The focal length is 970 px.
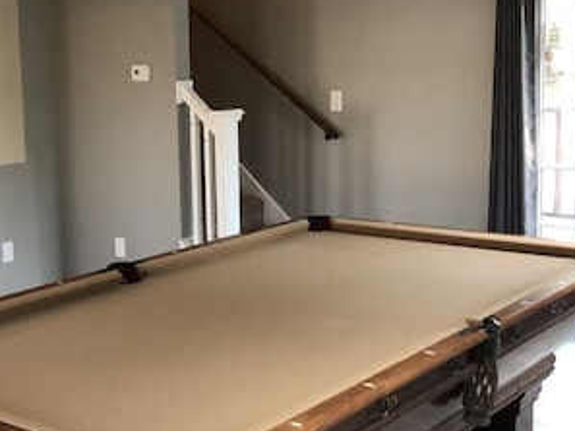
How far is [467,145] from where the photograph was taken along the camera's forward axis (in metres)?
5.46

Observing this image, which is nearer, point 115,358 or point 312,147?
point 115,358

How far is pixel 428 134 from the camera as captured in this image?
5578 millimetres

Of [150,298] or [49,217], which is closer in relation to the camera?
[150,298]

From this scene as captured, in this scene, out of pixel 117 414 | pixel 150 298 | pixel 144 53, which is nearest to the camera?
pixel 117 414

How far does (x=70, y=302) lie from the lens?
269 centimetres

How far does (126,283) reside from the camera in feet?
9.57

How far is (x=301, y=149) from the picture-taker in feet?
19.8

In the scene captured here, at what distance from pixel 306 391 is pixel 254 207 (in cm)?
390

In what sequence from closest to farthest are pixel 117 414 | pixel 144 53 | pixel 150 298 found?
pixel 117 414, pixel 150 298, pixel 144 53

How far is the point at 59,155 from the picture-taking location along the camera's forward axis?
18.6 feet

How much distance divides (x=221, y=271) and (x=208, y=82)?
348 cm

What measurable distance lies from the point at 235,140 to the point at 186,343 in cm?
239

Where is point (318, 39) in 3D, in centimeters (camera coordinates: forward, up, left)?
(585, 105, -18)

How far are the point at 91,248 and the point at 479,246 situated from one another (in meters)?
2.77

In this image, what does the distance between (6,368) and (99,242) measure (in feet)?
11.4

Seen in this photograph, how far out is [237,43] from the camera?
6189 mm

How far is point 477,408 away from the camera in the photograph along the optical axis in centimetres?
239

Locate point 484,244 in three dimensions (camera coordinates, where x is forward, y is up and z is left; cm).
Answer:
(351, -10, -68)

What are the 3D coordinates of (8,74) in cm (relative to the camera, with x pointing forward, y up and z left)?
(537, 80, 157)

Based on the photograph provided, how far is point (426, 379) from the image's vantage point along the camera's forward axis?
2139 millimetres

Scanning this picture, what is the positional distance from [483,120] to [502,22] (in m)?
0.55

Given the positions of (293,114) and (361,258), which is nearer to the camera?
(361,258)
